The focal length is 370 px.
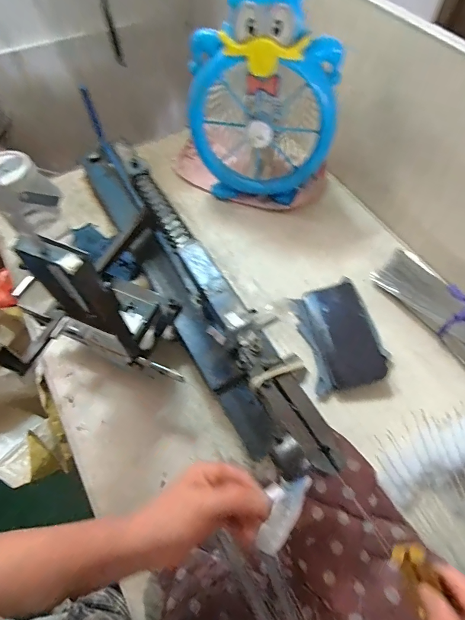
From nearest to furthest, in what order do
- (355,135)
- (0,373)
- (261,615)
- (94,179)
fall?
1. (261,615)
2. (0,373)
3. (355,135)
4. (94,179)

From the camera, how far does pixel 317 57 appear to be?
1.718 feet

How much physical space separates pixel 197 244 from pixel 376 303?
0.320m

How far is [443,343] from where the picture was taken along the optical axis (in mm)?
527

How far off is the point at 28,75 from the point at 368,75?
31.60 inches

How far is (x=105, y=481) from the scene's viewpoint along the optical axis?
460mm

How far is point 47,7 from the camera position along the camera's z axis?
0.892 m

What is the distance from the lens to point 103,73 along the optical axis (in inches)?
36.49

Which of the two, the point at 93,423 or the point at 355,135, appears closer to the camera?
the point at 93,423

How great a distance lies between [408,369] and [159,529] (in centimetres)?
39.8

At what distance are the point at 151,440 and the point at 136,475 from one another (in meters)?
0.048

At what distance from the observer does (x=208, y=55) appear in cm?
53.8

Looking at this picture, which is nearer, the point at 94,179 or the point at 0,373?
the point at 0,373

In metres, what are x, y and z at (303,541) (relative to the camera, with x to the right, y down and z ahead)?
(0.074, 0.244, 0.368)

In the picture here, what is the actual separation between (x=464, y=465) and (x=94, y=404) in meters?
0.478

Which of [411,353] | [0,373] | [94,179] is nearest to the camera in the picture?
[411,353]

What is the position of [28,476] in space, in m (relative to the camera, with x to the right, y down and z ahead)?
(-0.324, 0.267, 0.564)

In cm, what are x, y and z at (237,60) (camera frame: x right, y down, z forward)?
(0.7, -34.1, 52.9)

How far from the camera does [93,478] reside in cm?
46.2

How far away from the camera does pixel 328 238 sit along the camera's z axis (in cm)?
66.5

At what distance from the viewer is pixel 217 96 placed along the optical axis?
654 millimetres

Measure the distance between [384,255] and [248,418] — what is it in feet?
1.235

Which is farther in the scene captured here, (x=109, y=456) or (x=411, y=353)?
(x=411, y=353)
